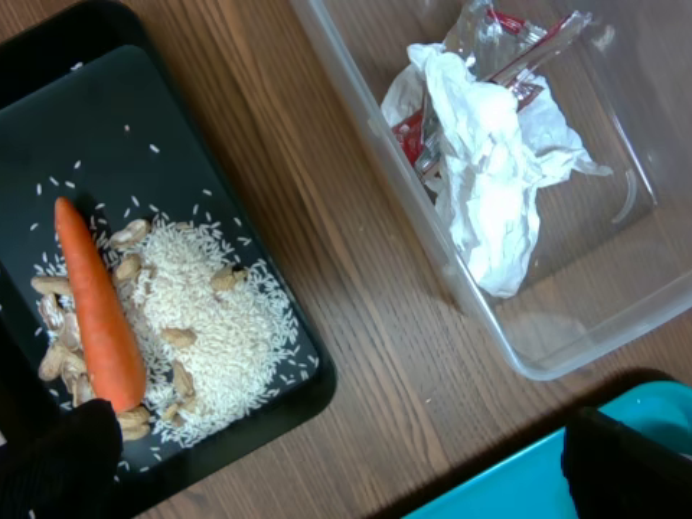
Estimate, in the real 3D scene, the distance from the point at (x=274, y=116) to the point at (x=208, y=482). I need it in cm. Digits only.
25.1
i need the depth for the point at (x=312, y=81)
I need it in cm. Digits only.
30.6
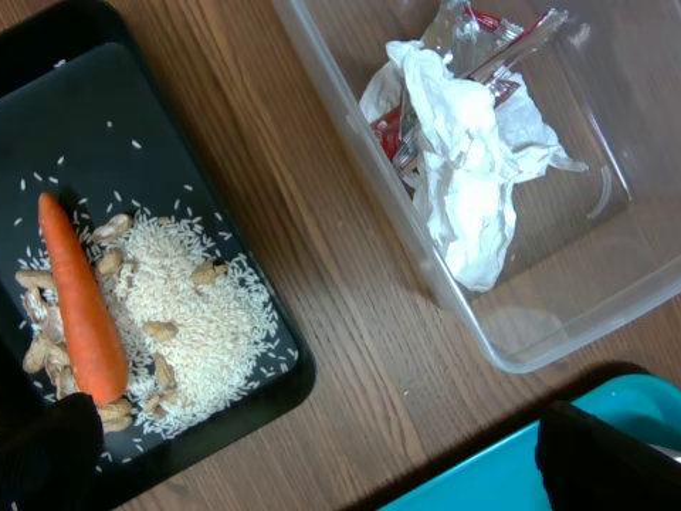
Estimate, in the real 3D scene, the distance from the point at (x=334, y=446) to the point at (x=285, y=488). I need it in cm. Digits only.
4.5
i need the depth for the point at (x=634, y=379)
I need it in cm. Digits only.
33.5
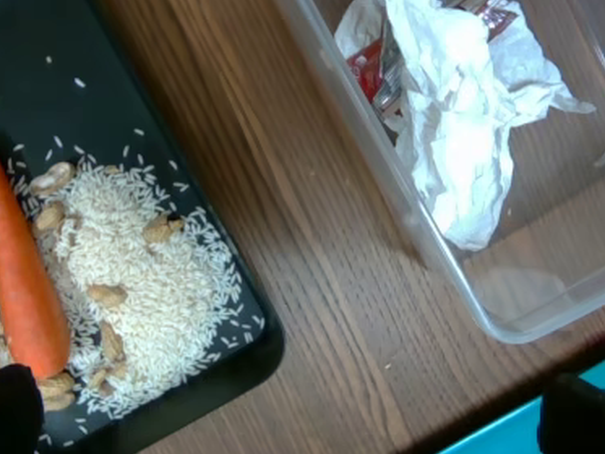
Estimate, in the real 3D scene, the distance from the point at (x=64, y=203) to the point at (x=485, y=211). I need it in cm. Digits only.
24.2
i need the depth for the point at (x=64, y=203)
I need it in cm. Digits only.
29.6
